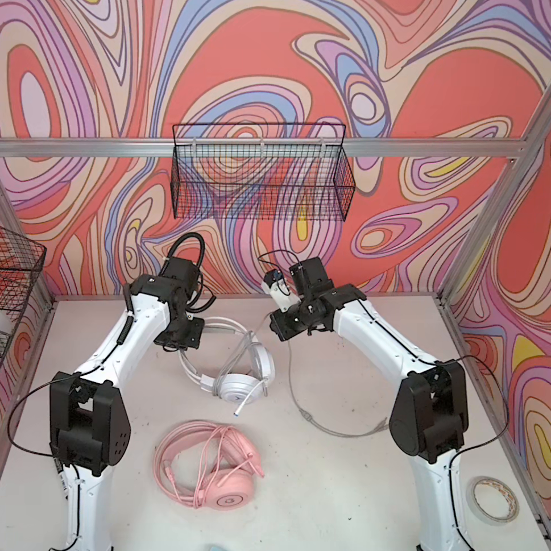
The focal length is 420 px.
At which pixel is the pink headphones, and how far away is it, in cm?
(237, 465), 77.6 cm
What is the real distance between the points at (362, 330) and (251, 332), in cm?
30.5
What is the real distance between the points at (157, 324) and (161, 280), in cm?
8.2
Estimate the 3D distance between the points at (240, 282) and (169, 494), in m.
0.661
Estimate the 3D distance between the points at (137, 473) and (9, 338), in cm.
38.2
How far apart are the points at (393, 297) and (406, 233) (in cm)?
22.0
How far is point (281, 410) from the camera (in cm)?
97.6
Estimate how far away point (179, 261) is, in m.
0.768
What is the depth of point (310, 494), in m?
0.866
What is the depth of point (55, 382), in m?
0.539
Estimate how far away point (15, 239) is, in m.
0.855
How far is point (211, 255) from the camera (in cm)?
118.2
